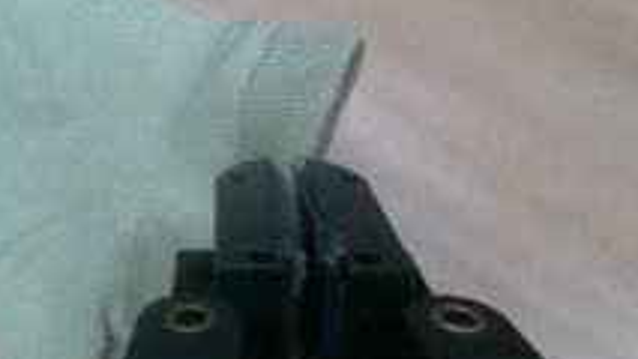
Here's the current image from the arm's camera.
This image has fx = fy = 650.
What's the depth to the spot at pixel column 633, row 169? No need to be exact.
19 cm
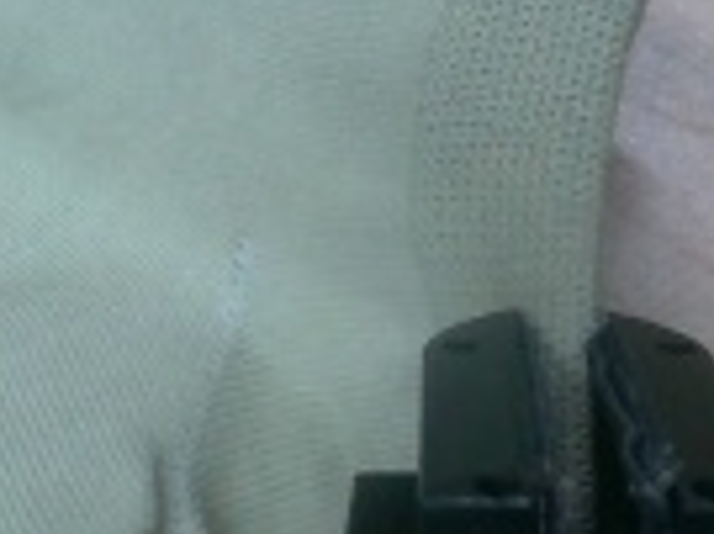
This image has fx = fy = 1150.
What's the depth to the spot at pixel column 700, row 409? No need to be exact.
8 cm
